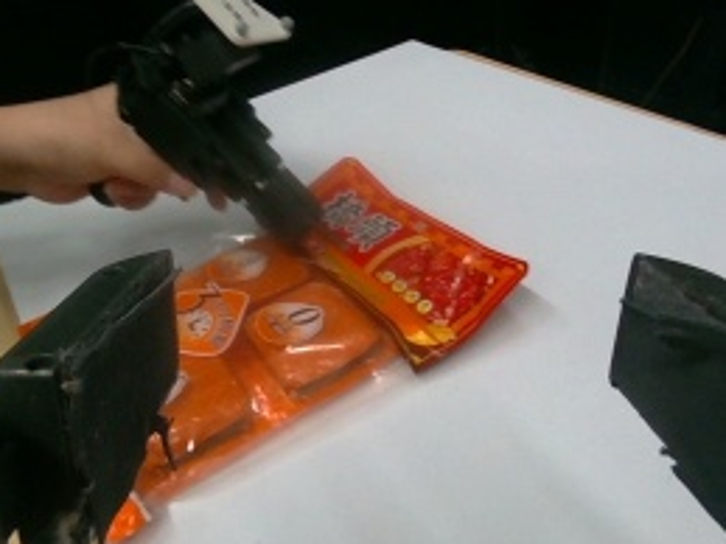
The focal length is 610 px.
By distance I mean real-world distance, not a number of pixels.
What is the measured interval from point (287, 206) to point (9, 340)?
8.25 inches

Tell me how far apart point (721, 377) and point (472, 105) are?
20.59 inches

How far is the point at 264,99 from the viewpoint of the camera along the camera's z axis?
24.95 inches

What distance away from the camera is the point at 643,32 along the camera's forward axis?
1.418 metres

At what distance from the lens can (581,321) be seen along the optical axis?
342mm

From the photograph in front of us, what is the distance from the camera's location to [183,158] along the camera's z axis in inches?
13.06

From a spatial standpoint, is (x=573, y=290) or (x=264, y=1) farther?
(x=264, y=1)

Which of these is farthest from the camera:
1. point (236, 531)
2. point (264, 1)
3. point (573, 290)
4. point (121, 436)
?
point (264, 1)

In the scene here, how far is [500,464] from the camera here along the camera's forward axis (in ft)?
0.913

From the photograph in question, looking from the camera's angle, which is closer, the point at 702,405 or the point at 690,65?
the point at 702,405

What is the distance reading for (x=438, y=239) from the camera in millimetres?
385

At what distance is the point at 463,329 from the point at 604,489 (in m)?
0.101

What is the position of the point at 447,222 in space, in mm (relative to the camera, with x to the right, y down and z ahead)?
(58, -34, 427)

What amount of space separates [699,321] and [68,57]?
1.266 metres

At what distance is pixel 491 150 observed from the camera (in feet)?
1.640

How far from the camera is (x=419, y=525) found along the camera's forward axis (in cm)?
25.8

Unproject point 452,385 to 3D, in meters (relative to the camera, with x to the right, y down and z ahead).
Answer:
(0.046, 0.058, 0.316)
